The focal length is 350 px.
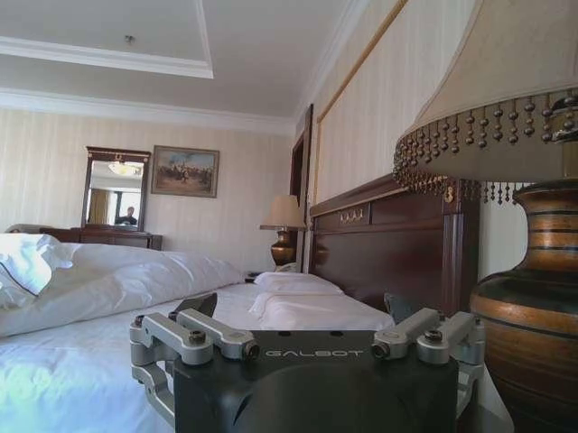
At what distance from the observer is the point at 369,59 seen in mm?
1884

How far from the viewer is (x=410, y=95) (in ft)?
4.492

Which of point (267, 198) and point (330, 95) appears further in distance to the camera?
point (267, 198)

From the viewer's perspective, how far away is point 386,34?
1677 mm

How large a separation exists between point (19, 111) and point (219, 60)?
9.033 ft

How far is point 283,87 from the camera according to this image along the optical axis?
3.663 m

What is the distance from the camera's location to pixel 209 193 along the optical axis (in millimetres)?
4407

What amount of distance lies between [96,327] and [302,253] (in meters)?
2.331

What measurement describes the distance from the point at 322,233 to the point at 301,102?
2.043 m

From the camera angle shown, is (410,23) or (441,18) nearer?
(441,18)

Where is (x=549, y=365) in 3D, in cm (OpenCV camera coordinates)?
(26.7, 14.8, 35.1)

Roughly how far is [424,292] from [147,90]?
12.504ft

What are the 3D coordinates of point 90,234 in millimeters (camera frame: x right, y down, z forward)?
(-2067, 165, 3758)

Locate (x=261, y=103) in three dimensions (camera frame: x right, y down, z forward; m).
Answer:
(-0.263, -1.350, 4.115)

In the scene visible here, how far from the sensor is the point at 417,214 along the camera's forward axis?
117.5 cm

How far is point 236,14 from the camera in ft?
8.243

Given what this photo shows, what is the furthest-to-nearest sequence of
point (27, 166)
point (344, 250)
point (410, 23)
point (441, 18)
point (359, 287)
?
1. point (27, 166)
2. point (344, 250)
3. point (359, 287)
4. point (410, 23)
5. point (441, 18)

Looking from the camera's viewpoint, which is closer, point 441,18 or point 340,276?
point 441,18

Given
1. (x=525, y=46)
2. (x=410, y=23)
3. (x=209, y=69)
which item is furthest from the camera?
(x=209, y=69)

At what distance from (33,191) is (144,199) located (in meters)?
1.277

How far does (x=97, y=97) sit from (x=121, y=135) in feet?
1.683

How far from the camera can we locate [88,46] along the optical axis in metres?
3.259

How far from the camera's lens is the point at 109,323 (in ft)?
4.017
